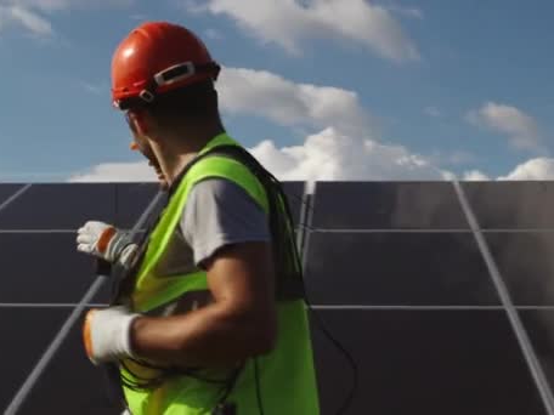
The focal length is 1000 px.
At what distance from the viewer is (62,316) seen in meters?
7.45

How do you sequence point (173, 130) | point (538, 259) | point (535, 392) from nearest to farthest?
point (173, 130), point (535, 392), point (538, 259)

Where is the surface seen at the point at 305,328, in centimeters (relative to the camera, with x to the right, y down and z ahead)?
(9, 38, 314)

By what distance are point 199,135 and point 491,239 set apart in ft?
20.1

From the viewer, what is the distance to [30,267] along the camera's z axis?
27.8 feet

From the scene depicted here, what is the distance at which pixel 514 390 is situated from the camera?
6.30 m

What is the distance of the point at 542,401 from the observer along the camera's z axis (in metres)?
6.22

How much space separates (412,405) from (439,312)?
4.21 feet

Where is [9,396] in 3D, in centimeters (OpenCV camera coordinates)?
(-174, 122, 647)

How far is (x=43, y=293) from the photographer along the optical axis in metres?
7.87

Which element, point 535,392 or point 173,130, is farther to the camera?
point 535,392

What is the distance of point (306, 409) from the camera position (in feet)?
10.4

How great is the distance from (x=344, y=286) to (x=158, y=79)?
494 cm

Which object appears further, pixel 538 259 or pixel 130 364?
pixel 538 259

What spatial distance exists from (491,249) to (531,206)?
4.70ft

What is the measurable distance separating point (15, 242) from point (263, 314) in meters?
6.91

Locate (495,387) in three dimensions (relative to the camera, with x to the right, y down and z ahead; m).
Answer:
(1.38, 1.14, 6.34)

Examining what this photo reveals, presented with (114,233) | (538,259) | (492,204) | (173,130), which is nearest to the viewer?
(173,130)

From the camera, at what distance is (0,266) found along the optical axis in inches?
338

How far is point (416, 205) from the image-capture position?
975 centimetres

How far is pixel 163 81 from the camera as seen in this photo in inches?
118

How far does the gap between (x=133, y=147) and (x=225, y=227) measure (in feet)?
2.31

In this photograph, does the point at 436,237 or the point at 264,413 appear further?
the point at 436,237
